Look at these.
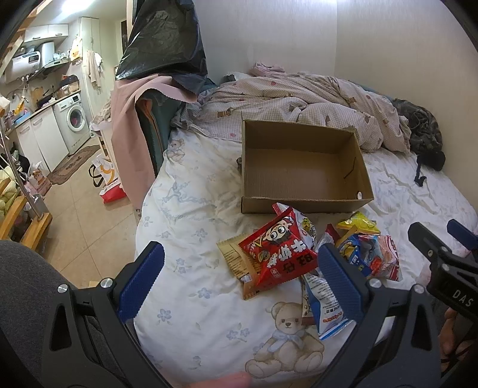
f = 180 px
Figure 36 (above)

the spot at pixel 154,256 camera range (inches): 3.6
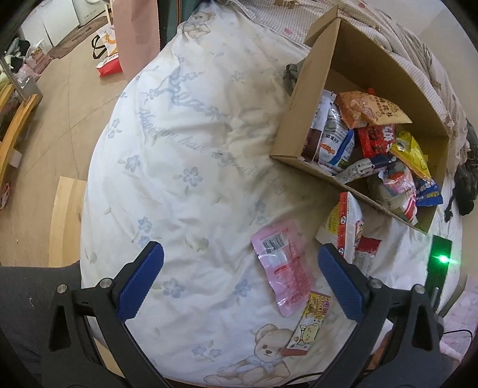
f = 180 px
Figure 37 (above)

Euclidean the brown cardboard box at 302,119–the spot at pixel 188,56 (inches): 9.5
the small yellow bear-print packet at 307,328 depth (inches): 6.7
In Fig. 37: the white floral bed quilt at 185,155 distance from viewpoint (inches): 7.9
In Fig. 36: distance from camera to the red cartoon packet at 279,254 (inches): 9.3
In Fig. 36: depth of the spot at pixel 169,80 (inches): 22.5
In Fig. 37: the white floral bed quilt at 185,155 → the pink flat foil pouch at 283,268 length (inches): 6.7
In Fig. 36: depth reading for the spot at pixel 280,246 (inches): 9.5
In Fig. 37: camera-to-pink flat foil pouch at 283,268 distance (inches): 7.5
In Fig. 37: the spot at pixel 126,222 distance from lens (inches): 6.6
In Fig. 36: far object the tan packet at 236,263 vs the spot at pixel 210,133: spot at pixel 210,133
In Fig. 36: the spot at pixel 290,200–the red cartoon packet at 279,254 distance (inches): 4.3
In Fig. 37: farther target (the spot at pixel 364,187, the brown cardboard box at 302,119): spot at pixel 364,187
